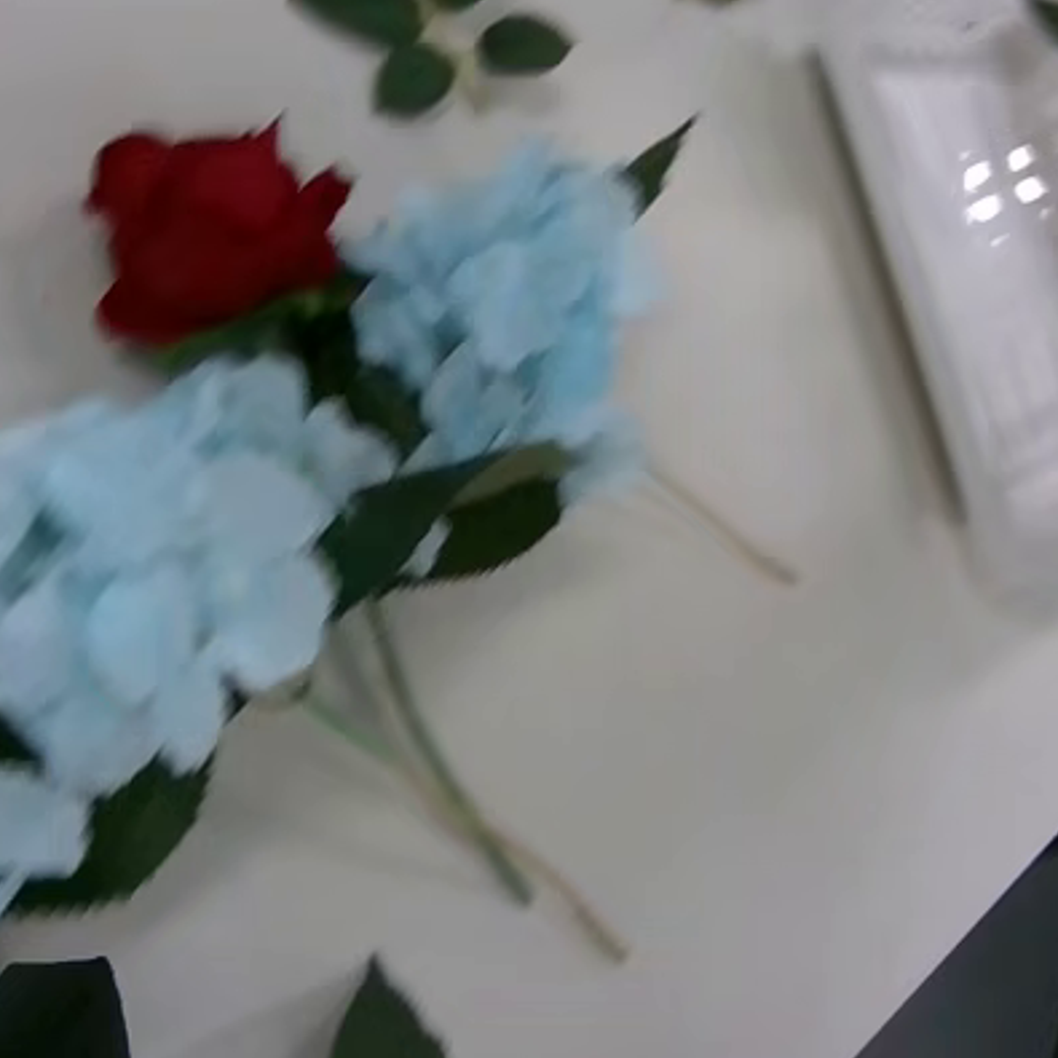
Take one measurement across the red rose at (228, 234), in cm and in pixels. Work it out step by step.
Actual size ≈ 6.9 cm
Endpoints: (110, 241), (327, 229)
Size in the image = sqrt((327 - 110)^2 + (241 - 229)^2) = 217 px
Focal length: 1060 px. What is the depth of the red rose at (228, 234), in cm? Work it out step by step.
Depth = focal length * actual size / size in the image = 1060 * 6.9 / 217 = 33.7 cm
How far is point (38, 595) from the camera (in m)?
0.247
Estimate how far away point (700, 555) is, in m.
0.509
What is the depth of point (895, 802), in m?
0.564
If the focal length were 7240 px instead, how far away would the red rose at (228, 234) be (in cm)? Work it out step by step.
Depth = focal length * actual size / size in the image = 7240 * 6.9 / 217 = 230.2 cm
